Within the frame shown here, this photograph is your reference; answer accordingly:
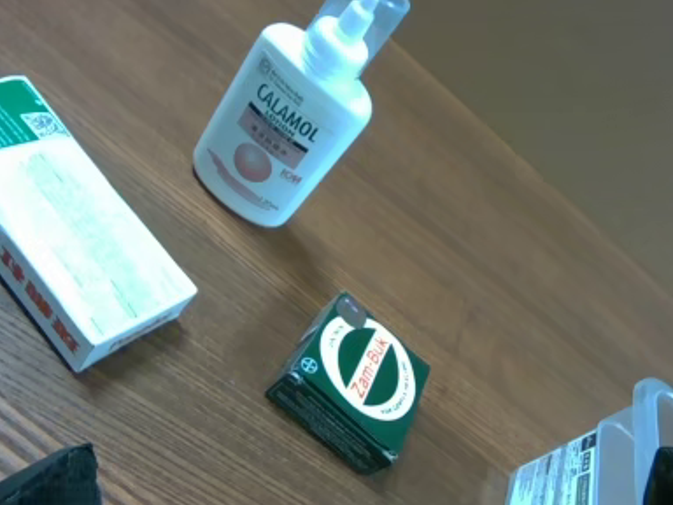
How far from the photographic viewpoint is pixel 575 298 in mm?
488

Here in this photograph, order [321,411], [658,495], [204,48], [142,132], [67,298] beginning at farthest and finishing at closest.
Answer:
[204,48], [142,132], [321,411], [67,298], [658,495]

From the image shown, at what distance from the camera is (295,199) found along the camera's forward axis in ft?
0.995

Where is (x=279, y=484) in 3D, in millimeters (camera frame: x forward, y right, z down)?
(235, -23, 97)

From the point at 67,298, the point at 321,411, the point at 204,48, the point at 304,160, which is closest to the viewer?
the point at 67,298

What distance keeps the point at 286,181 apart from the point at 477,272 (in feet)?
0.628

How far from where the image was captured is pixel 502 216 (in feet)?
1.629

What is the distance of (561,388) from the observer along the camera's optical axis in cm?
39.4

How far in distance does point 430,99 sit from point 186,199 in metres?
0.329

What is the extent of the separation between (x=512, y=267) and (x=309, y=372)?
263 millimetres

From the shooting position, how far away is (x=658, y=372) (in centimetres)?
49.6

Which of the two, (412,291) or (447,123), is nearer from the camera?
(412,291)

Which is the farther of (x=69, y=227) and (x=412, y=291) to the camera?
(x=412, y=291)

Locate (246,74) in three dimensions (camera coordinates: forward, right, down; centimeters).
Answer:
(27.1, -4.1, -8.2)

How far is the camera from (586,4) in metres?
0.509

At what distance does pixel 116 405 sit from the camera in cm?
21.8

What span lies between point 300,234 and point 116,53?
0.482 feet

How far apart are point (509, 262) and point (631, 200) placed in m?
0.228

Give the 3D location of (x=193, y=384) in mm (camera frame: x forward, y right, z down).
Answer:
(240, -59, 55)

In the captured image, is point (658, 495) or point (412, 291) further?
point (412, 291)

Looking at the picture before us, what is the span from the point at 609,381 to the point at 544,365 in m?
0.082

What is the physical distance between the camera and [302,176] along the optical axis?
11.35 inches

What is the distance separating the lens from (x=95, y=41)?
33.4cm
